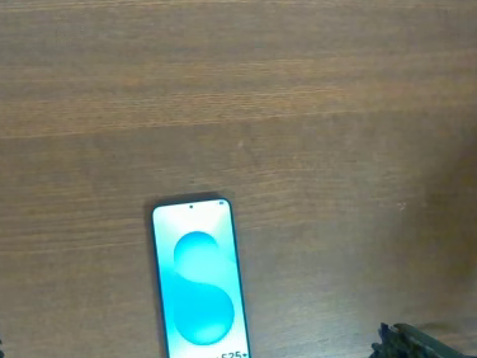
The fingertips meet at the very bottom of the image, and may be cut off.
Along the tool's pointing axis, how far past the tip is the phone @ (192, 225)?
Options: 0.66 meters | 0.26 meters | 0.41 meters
0.26 meters
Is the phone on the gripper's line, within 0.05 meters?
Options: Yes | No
No
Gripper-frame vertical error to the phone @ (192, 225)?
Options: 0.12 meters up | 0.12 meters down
0.12 meters down
